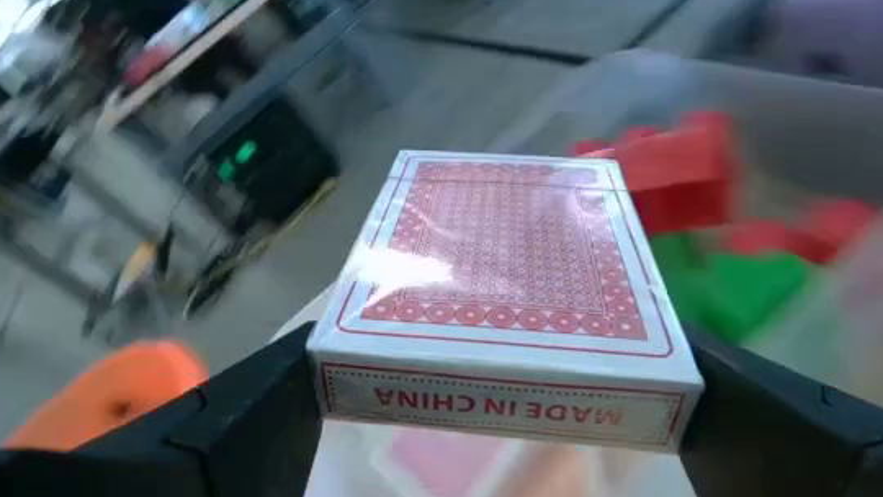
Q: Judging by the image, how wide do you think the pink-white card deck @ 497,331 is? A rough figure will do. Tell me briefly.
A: roughly 61 mm
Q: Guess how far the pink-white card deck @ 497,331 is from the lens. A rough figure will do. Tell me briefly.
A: Estimated at 90 mm.
